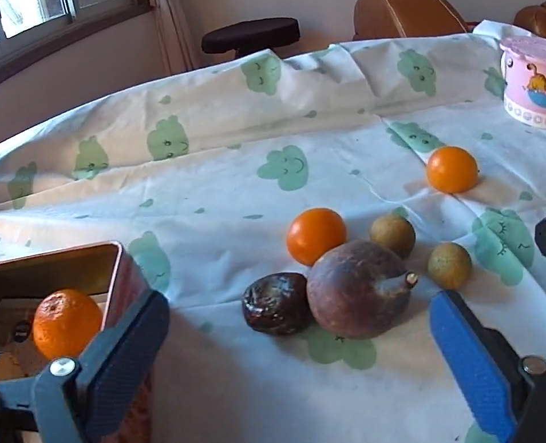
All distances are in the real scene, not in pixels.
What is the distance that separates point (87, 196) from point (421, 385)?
0.32m

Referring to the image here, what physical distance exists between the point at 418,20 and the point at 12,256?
1317 millimetres

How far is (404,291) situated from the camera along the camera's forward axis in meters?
0.14

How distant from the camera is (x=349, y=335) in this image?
148 millimetres

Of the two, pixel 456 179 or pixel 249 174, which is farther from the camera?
pixel 249 174

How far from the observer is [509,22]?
1.79 metres

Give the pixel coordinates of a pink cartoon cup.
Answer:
(541,84)

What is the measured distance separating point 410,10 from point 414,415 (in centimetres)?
133.9

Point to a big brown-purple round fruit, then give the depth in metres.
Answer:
(357,288), 0.142 metres

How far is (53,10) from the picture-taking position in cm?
124.5

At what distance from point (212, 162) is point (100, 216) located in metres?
0.12

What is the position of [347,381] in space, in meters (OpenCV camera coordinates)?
(0.033, 0.076, 0.150)

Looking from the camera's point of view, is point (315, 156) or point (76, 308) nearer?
point (76, 308)

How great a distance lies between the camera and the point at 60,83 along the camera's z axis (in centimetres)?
124.8

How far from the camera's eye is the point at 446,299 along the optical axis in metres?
0.10

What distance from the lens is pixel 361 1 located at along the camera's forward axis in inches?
58.19

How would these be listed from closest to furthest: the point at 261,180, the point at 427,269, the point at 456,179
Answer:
the point at 427,269 < the point at 456,179 < the point at 261,180

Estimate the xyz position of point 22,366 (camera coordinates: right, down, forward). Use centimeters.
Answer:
(-16.7, 9.8, 17.3)

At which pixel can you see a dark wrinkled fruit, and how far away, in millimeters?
[276, 302], 167 millimeters

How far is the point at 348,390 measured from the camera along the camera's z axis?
146 millimetres
